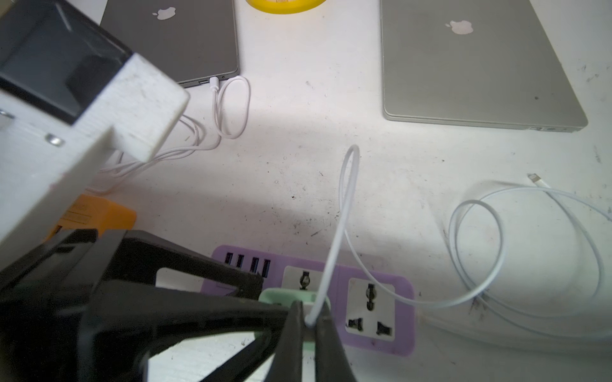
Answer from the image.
What is the distance between the camera and pixel (517, 80) in centimeters? Return JSON.
Answer:
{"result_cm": 26.0}
How do pixel (186, 187) and pixel (430, 356) compare, which is closer to the camera? Return JSON.
Answer:
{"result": "pixel (430, 356)"}
How much distance separates the camera from pixel (141, 60) in centimeters? Return JSON.
Answer:
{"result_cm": 7.6}
